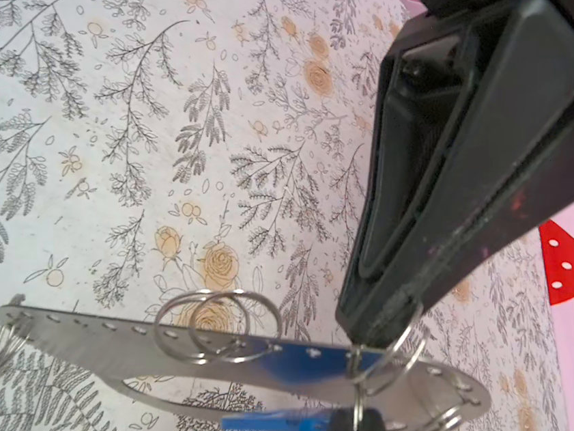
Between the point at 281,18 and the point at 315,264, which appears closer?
the point at 315,264

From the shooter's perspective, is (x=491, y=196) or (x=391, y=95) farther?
(x=391, y=95)

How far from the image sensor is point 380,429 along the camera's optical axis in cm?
8.7

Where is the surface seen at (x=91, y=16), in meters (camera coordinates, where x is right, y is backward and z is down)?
(-0.131, -0.330, -0.129)

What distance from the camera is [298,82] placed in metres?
0.44

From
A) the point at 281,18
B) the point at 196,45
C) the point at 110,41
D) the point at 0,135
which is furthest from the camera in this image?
the point at 281,18

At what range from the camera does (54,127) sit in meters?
0.29

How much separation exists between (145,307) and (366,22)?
42.9 cm

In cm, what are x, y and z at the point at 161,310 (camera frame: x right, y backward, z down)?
(-7.2, -29.3, 5.1)

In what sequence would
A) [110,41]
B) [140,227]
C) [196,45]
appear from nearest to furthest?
[140,227] → [110,41] → [196,45]

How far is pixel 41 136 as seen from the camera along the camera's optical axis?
0.947 ft

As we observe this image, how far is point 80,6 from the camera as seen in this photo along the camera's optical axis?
328 mm

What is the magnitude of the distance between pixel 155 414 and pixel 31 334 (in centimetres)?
8.0

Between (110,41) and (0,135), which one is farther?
(110,41)

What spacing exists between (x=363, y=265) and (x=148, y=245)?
0.714ft

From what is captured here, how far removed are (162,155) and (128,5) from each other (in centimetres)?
11.4

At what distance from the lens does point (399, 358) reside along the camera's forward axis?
0.11 meters

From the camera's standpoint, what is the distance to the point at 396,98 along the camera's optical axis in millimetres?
131

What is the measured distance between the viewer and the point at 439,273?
0.10 meters

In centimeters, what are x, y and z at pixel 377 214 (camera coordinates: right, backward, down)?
(2.5, -12.1, 0.0)

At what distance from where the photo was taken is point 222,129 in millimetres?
368

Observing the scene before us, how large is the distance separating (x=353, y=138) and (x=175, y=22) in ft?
0.65

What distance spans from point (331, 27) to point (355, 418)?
0.48m
